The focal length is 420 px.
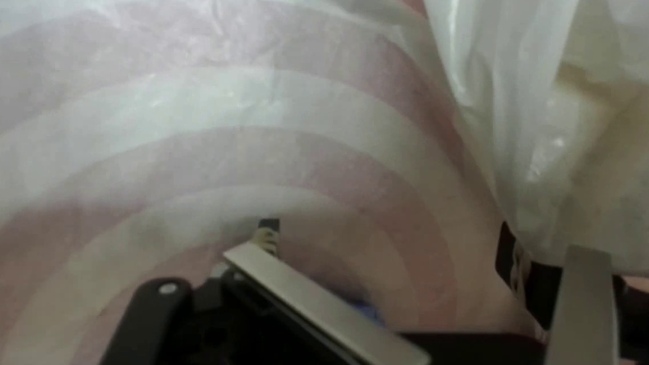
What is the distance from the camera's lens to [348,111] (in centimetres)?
15.7

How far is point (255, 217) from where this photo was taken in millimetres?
158

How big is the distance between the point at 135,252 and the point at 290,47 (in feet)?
0.30

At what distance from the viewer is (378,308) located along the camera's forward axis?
0.20m

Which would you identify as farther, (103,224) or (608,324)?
(103,224)

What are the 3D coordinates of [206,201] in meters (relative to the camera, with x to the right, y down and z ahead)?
(-0.043, 0.007, 0.150)

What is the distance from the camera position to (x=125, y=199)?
13.9cm

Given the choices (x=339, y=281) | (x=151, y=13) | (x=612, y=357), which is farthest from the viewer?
(x=339, y=281)

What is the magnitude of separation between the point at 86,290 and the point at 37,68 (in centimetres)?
7.6

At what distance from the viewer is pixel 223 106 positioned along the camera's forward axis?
0.461ft

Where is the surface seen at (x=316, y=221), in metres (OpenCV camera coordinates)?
(-0.003, 0.016, 0.168)

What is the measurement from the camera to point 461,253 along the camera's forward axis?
20.3cm

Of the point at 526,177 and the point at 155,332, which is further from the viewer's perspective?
the point at 526,177

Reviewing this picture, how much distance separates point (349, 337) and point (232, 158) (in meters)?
0.09

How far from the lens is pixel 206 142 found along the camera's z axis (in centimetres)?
14.3

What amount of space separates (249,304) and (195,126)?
0.07 meters

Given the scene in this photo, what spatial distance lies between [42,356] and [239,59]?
0.416ft

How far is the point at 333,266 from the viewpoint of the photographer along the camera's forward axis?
0.18 meters

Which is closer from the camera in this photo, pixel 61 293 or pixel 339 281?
pixel 61 293

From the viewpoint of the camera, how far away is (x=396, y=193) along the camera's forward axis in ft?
0.58

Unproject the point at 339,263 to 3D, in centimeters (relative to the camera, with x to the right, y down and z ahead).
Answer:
(0.6, 3.5, 18.0)

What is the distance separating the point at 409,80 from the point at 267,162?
6.3cm

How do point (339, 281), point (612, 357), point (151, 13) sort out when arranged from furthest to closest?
point (339, 281) > point (151, 13) > point (612, 357)
